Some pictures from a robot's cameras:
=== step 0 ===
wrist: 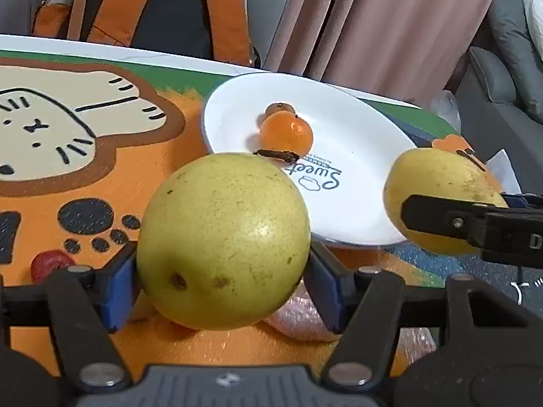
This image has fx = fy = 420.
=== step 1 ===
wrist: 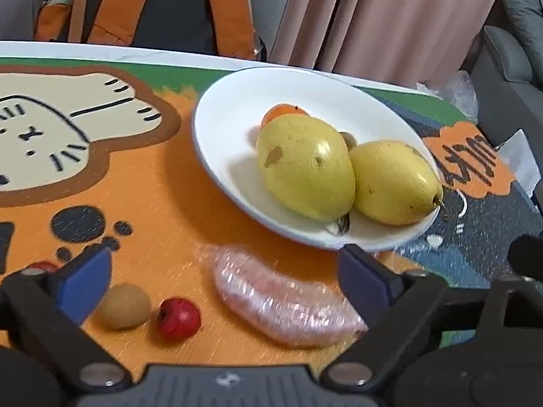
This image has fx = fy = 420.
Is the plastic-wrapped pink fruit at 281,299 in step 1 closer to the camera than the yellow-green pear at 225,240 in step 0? No.
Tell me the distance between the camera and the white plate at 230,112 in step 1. 13.6 inches.
